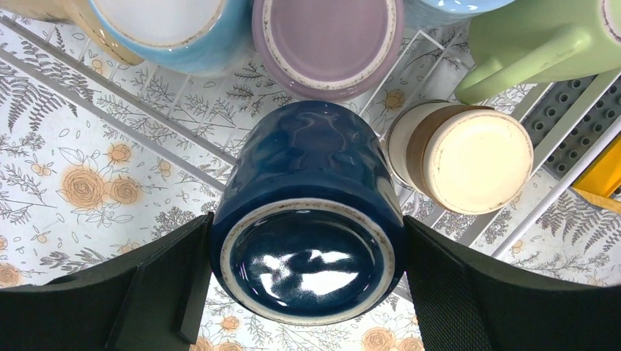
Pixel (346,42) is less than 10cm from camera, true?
No

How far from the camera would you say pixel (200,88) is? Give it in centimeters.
29.7cm

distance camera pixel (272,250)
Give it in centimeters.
11.8cm

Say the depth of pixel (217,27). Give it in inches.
6.4in

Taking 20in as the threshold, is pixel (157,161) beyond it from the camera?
No

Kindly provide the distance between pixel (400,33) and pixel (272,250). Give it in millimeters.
132mm

